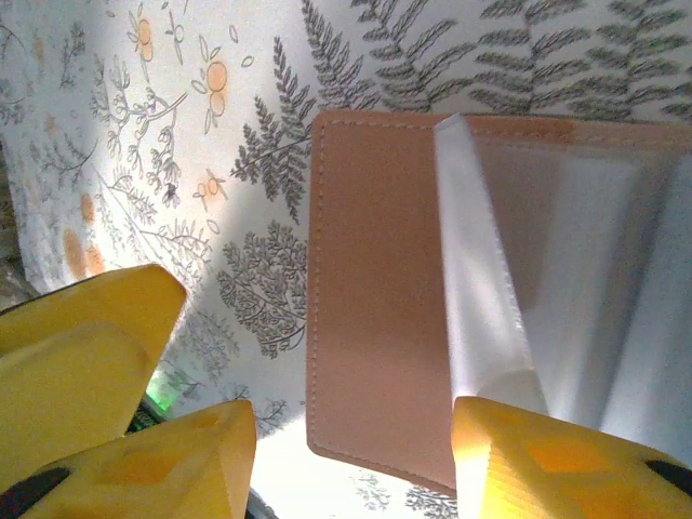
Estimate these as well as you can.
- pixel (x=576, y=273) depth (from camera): 9.0 cm
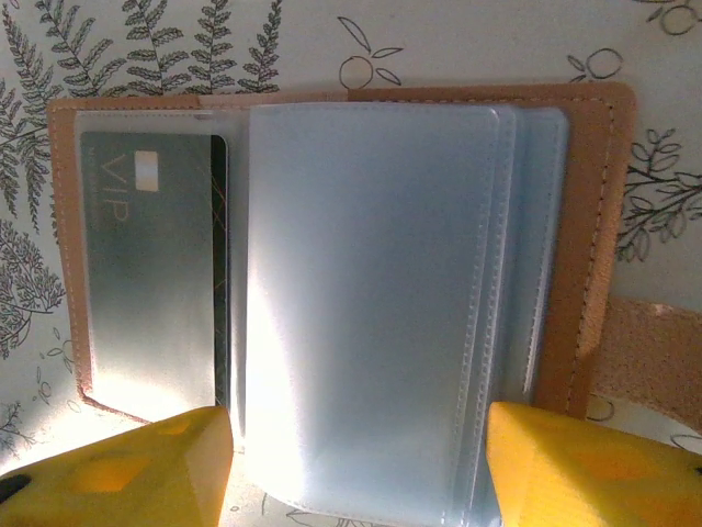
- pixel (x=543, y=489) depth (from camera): 6.8 cm
